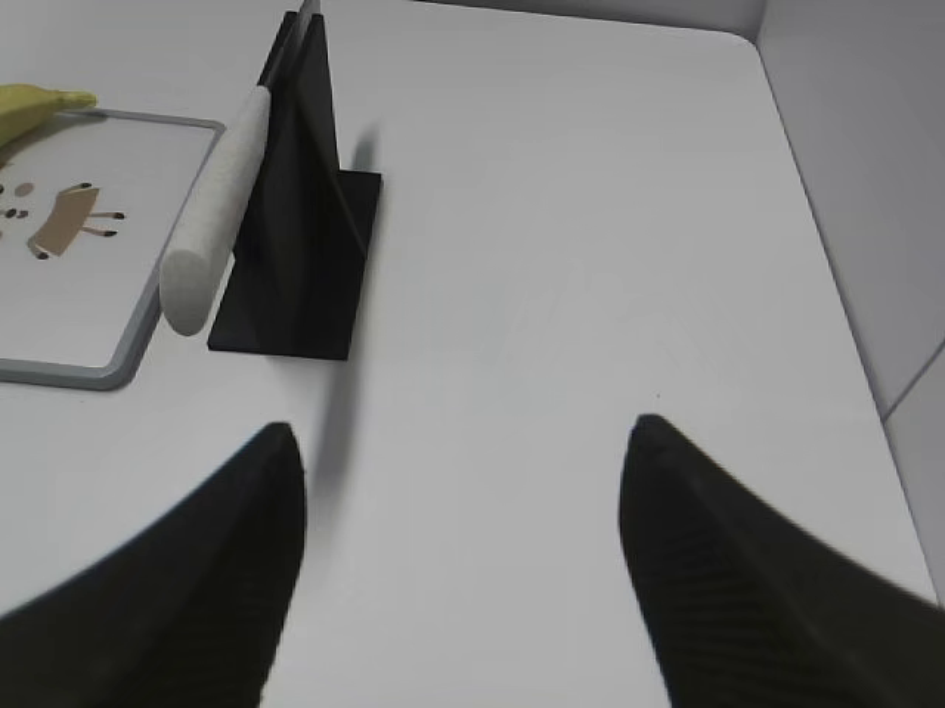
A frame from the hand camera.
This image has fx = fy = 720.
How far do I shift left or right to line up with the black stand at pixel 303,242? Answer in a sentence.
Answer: Compared with the fingertips, the black stand at pixel 303,242 sits off to the side by 85 mm left.
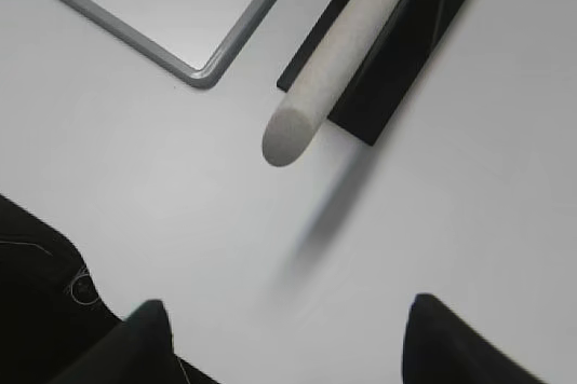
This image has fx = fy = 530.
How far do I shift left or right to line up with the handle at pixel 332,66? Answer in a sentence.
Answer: Compared with the fingertips, the handle at pixel 332,66 sits off to the side by 18 mm right.
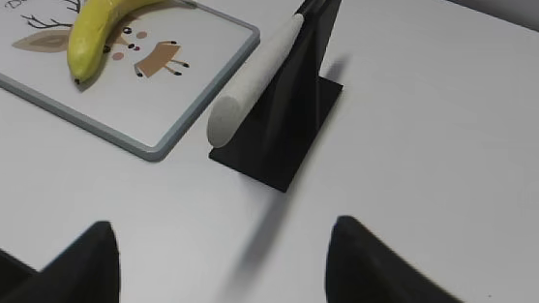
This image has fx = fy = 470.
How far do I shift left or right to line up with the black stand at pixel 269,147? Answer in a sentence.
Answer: Compared with the fingertips, the black stand at pixel 269,147 sits off to the side by 42 mm right.
